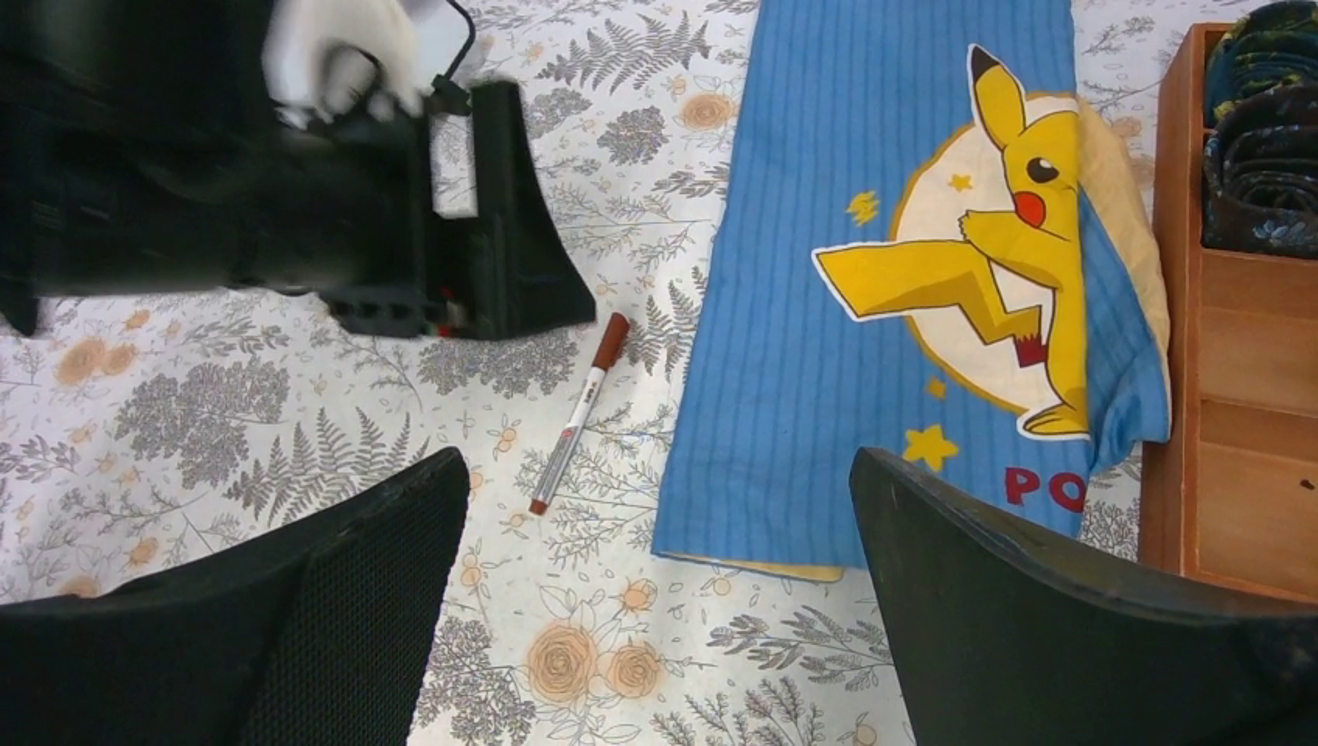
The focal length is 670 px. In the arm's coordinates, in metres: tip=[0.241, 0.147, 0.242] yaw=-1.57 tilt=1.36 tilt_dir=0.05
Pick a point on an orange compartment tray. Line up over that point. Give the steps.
Orange compartment tray: at (1237, 342)
Going straight down, the gripper lands at: (768, 617)
Error right in the picture ~ 0.263 m
Error up in the picture ~ 0.131 m
Picture right, in the arm's axes = (cos(yaw), sin(yaw)) = (cos(-1.57), sin(-1.57)) = (0.001, -1.000)
Picture up, in the arm's axes = (-sin(yaw), cos(yaw)) = (1.000, 0.001)
Move = error right * picture right + error up * picture up = 0.263 * (0.001, -1.000) + 0.131 * (1.000, 0.001) = (0.131, -0.263) m
Goal = tip + move = (0.241, 0.147) + (0.131, -0.263) = (0.372, -0.116) m
Distance to move = sqrt(0.131**2 + (-0.263)**2) = 0.294 m
Lined up to begin with (within 0.02 m)? 0.294 >= 0.02, so no
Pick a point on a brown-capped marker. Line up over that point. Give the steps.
Brown-capped marker: at (578, 412)
Going straight down, the gripper lands at: (768, 617)
Error right in the picture ~ -0.111 m
Error up in the picture ~ 0.127 m
Picture right, in the arm's axes = (cos(yaw), sin(yaw)) = (cos(-1.57), sin(-1.57)) = (0.001, -1.000)
Picture up, in the arm's axes = (-sin(yaw), cos(yaw)) = (1.000, 0.001)
Move = error right * picture right + error up * picture up = -0.111 * (0.001, -1.000) + 0.127 * (1.000, 0.001) = (0.127, 0.111) m
Goal = tip + move = (0.241, 0.147) + (0.127, 0.111) = (0.368, 0.258) m
Distance to move = sqrt(0.127**2 + 0.111**2) = 0.169 m
Lined up to begin with (within 0.02 m)? 0.169 >= 0.02, so no
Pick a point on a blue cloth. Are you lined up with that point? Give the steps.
Blue cloth: at (871, 311)
Going straight down, the gripper lands at: (768, 617)
Error right in the picture ~ 0.076 m
Error up in the picture ~ 0.174 m
Picture right, in the arm's axes = (cos(yaw), sin(yaw)) = (cos(-1.57), sin(-1.57)) = (0.001, -1.000)
Picture up, in the arm's axes = (-sin(yaw), cos(yaw)) = (1.000, 0.001)
Move = error right * picture right + error up * picture up = 0.076 * (0.001, -1.000) + 0.174 * (1.000, 0.001) = (0.174, -0.076) m
Goal = tip + move = (0.241, 0.147) + (0.174, -0.076) = (0.415, 0.071) m
Distance to move = sqrt(0.174**2 + (-0.076)**2) = 0.190 m
Lined up (within 0.02 m)? 0.190 >= 0.02, so no
